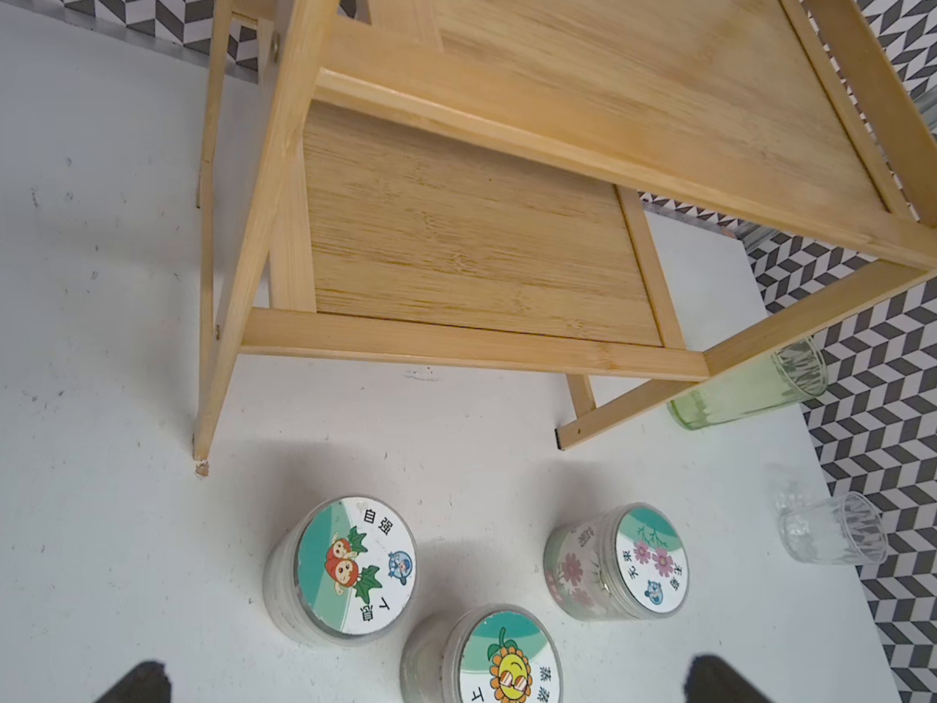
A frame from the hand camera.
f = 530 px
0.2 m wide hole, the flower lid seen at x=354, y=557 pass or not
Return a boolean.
true
